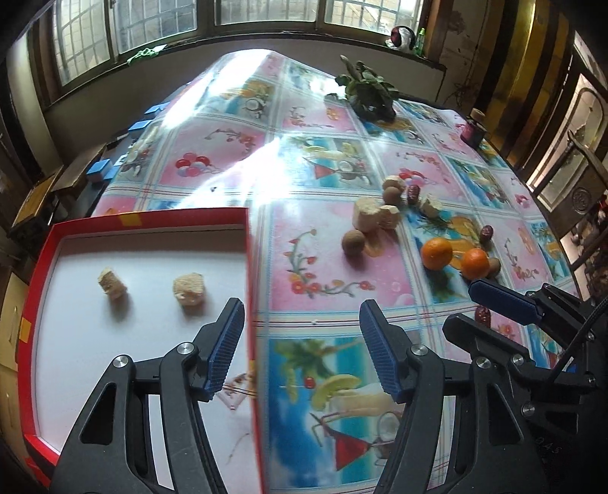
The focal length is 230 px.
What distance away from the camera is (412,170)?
0.31m

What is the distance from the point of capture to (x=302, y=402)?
5.61 inches

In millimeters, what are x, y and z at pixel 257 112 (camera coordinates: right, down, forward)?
(-72, -224, 334)

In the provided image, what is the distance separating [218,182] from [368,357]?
0.25 m

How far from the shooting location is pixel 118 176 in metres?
0.23

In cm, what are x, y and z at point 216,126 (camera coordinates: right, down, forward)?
(-12.5, -17.9, 29.6)

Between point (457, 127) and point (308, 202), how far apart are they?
0.55 metres

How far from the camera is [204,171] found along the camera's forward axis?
27.0 cm

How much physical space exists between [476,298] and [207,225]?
230 mm

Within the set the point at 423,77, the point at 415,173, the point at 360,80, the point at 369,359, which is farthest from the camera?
the point at 423,77

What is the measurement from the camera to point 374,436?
4.98 inches

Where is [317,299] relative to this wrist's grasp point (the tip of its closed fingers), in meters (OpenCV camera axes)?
(0.014, 0.008, 0.060)

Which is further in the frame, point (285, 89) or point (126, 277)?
point (285, 89)

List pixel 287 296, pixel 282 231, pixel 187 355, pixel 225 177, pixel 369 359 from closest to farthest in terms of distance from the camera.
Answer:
pixel 187 355 < pixel 369 359 < pixel 287 296 < pixel 282 231 < pixel 225 177

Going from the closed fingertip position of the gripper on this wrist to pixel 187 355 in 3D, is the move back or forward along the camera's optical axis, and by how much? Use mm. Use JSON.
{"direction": "back", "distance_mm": 63}

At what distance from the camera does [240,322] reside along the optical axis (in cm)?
10.4

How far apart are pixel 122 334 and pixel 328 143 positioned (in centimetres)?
35.1

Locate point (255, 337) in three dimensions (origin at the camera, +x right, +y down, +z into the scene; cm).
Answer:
(-3.5, 6.8, 16.9)

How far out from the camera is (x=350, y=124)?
1.239ft

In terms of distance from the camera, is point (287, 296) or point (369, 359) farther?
point (287, 296)

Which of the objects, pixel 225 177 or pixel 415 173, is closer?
pixel 225 177

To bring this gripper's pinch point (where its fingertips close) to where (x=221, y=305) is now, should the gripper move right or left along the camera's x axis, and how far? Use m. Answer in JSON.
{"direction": "left", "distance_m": 0.063}

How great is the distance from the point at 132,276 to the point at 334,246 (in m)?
0.20

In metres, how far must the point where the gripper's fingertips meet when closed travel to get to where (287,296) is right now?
0.06

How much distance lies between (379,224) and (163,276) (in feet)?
0.72

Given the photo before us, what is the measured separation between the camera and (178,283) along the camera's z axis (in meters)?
0.16

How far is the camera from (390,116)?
16.11 inches
